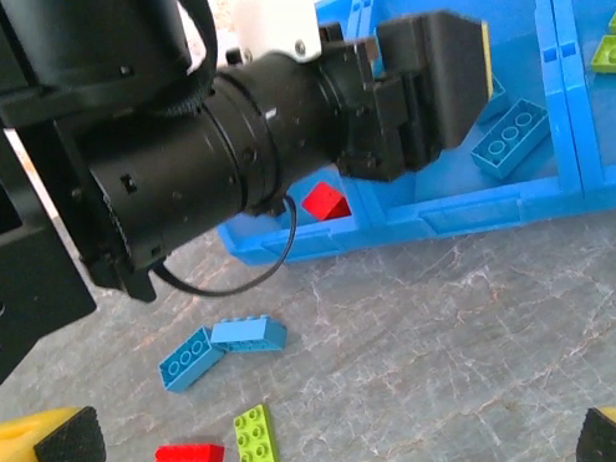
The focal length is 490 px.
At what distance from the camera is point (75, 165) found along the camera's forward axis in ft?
0.513

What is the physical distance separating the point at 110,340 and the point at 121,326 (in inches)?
0.83

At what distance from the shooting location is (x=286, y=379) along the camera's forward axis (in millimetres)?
428

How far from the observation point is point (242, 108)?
0.186 metres

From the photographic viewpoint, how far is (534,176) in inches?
15.14

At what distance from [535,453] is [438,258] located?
164 millimetres

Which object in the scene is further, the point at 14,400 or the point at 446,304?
the point at 14,400

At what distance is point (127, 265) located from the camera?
0.565ft

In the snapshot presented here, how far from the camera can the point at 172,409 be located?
1.596 feet

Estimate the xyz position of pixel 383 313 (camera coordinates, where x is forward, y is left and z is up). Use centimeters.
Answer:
(40.6, -6.4, -6.9)

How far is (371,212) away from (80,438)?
0.309 meters

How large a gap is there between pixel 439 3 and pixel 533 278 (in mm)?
272

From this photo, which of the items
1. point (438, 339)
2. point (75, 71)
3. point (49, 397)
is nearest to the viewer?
point (75, 71)

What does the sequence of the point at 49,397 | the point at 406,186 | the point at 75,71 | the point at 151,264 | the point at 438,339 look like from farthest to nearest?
the point at 49,397 > the point at 406,186 > the point at 438,339 > the point at 151,264 > the point at 75,71

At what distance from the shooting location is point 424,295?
0.392 m

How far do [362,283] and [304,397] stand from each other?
0.111 meters

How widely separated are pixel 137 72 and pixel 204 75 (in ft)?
0.083

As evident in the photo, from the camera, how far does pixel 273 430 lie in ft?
1.342

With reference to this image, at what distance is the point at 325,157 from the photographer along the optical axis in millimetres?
216

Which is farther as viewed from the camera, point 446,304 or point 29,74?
point 446,304

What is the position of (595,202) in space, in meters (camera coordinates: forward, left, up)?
(0.314, -0.193, 0.019)

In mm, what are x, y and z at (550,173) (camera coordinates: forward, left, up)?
(377, -194, 46)

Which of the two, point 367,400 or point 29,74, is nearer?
point 29,74
